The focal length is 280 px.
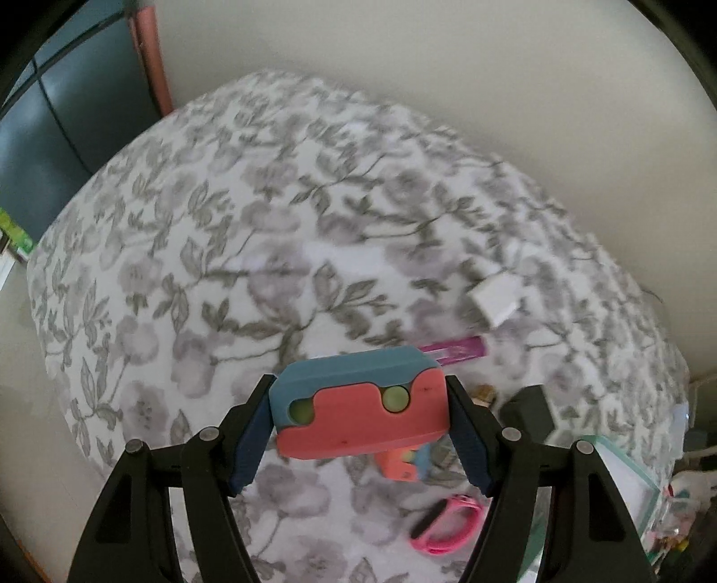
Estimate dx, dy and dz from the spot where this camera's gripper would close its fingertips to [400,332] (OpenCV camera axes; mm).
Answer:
(39, -13, 111)

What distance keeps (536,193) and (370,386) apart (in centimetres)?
42.7

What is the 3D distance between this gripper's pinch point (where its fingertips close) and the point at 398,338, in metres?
0.115

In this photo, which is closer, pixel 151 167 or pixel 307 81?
pixel 151 167

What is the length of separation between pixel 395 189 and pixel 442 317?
0.165m

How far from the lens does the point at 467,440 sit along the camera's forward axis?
7.8 centimetres

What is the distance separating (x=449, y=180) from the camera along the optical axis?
1.069 feet

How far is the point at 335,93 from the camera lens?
403 millimetres

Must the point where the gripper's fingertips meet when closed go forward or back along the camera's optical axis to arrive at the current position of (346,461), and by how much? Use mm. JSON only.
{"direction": "forward", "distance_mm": 68}

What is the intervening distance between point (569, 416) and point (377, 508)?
0.226 m

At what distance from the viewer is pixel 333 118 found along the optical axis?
0.364 meters

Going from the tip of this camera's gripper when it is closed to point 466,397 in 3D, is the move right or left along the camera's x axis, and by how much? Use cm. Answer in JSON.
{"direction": "right", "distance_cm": 4.0}

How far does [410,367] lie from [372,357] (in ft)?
0.052

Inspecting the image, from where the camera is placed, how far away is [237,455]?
0.213ft

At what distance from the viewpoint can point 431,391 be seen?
98 mm

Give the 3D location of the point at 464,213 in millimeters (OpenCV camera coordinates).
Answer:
(130, -116, 305)

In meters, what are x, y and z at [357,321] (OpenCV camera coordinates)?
(0.000, 0.012, 0.242)

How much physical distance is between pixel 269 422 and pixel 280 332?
0.467ft

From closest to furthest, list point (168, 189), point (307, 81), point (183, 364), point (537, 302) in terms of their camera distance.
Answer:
point (183, 364)
point (537, 302)
point (168, 189)
point (307, 81)

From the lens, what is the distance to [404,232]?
28.4 cm

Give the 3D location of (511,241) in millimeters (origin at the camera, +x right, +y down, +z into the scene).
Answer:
(190, -82, 294)

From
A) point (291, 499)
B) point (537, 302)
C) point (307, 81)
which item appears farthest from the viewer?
point (307, 81)

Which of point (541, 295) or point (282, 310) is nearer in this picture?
point (282, 310)

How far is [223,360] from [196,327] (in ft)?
0.144

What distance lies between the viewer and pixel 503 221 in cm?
30.8

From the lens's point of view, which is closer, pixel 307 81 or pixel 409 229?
pixel 409 229

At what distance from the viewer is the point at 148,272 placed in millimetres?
241
